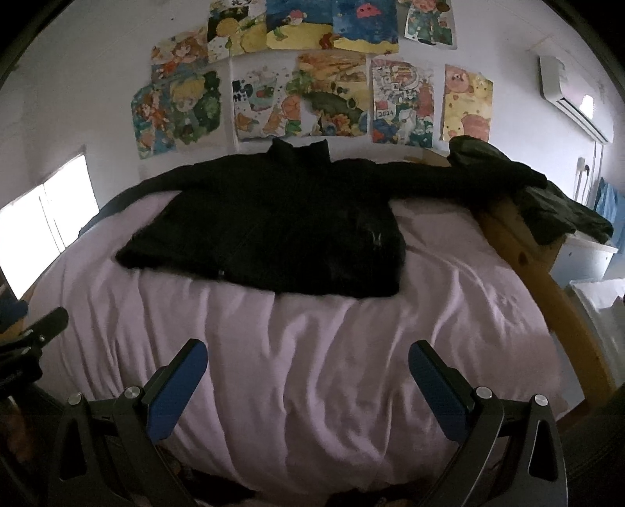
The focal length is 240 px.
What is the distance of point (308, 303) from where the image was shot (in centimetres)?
24.0

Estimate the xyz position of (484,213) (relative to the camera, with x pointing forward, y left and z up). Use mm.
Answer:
(387, -368, 113)

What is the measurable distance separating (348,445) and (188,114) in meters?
1.11

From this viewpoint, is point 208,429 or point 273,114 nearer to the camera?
point 208,429

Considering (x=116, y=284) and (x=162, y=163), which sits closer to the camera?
(x=116, y=284)

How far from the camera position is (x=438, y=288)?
233 millimetres

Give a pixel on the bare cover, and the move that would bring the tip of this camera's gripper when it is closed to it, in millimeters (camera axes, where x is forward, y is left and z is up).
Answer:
(313, 371), offset (57, -3, -51)

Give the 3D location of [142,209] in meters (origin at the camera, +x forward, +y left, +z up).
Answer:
(0.447, 0.388, 0.136)

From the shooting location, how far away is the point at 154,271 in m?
0.28

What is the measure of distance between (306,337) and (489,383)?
0.602 ft

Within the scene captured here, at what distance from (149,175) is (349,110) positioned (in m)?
0.97

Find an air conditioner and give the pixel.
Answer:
[566, 94]

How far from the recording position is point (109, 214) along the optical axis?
455 millimetres

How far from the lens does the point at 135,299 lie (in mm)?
246

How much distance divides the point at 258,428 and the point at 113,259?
36.3 cm

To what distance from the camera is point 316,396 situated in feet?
0.56

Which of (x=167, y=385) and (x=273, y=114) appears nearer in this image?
(x=167, y=385)

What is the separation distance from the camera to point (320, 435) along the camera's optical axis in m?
0.15

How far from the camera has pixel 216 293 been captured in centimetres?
25.3
